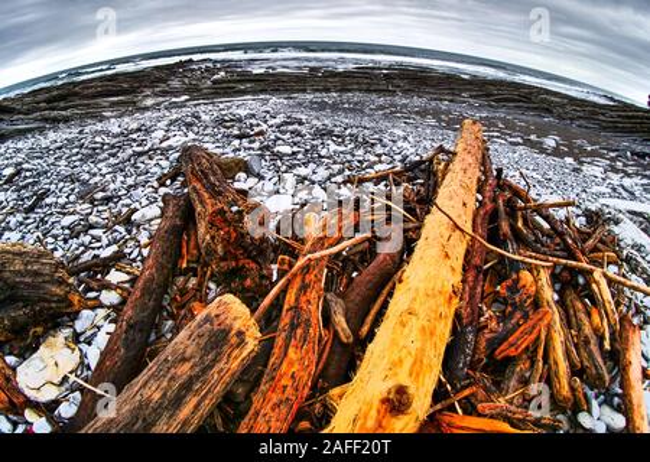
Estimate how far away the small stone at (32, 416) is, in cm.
209.8
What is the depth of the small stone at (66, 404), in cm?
213.1
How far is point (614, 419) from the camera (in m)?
2.117
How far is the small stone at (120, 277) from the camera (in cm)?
286.5
